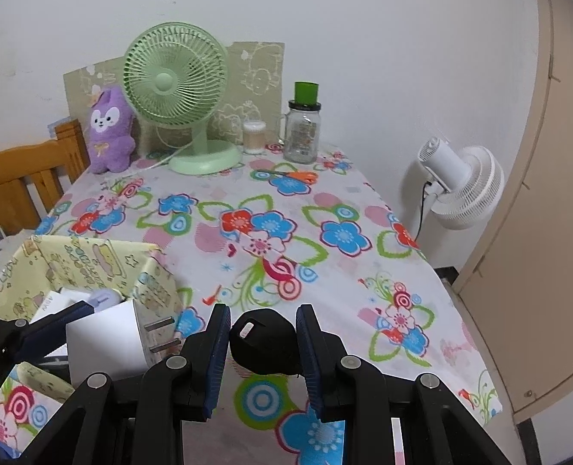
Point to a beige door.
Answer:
[556, 209]

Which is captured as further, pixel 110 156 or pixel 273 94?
pixel 273 94

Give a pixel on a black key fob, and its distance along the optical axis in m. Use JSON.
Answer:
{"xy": [265, 348], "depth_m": 0.106}

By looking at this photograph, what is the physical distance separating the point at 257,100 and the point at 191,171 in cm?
26.2

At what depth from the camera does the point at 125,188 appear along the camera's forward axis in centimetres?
47.5

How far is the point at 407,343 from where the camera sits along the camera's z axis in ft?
0.84

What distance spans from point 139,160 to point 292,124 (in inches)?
15.57

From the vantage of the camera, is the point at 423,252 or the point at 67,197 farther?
the point at 423,252

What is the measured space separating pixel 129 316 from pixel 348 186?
0.49 metres

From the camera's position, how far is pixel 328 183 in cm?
52.8

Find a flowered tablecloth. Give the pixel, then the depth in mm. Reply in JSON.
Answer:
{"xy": [307, 192], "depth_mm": 492}

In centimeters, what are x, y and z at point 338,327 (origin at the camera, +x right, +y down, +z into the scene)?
(5.7, 10.2, 27.2)

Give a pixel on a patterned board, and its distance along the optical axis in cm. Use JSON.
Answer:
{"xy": [256, 77], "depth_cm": 57.7}

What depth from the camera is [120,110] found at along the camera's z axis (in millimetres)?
486

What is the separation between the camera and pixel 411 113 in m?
0.69

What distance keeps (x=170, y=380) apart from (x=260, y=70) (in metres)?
0.67

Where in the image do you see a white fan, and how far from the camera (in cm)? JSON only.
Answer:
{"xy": [467, 184], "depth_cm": 62.2}

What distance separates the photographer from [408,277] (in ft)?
1.11

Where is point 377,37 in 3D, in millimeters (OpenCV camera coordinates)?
(256, -524, 535)

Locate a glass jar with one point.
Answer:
[301, 133]

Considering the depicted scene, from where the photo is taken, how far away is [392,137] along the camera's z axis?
0.74m

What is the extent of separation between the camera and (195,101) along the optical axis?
15.89 inches
